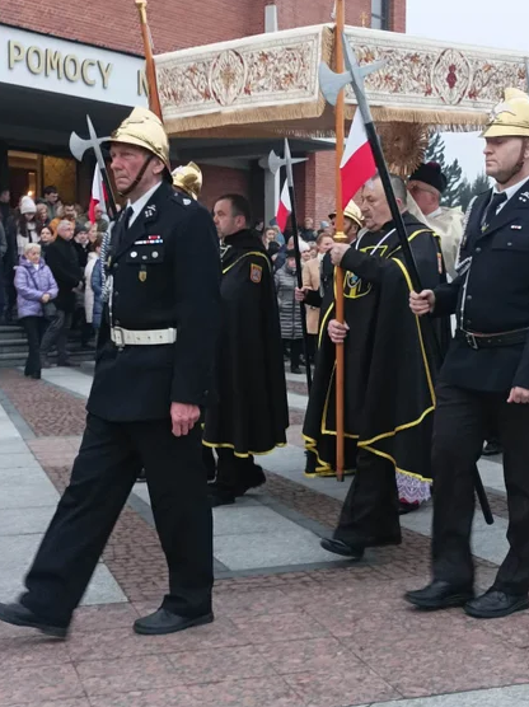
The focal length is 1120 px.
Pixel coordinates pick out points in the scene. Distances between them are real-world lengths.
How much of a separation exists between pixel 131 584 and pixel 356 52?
138 inches

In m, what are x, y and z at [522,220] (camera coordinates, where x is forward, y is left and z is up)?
(4.46, -1.03, 0.53)

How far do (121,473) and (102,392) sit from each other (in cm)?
33

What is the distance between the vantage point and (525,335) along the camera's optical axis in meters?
4.45

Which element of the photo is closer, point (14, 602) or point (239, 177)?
point (14, 602)

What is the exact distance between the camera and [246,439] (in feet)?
21.9

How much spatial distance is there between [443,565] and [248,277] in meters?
2.72

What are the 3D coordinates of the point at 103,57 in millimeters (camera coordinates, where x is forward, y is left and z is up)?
(20177, 2871, 5280)

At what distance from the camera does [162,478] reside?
4.26 metres

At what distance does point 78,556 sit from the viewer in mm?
4206

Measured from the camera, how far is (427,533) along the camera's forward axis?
6.01m

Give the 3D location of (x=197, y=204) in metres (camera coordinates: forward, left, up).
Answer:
(4.29, 0.25, 0.57)

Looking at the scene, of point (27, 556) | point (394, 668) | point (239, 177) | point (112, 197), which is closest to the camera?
point (394, 668)

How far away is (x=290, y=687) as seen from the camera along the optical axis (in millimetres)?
3705

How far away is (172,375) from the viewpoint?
13.7ft

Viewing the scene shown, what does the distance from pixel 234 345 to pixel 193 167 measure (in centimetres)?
130

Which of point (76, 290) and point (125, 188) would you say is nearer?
point (125, 188)

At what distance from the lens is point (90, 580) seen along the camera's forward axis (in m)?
4.55

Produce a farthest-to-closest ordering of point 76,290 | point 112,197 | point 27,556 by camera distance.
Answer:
1. point 76,290
2. point 112,197
3. point 27,556

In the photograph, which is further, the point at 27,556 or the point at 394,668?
the point at 27,556

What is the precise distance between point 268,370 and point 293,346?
348 inches

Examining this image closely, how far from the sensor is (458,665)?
390cm

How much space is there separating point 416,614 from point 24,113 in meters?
18.8
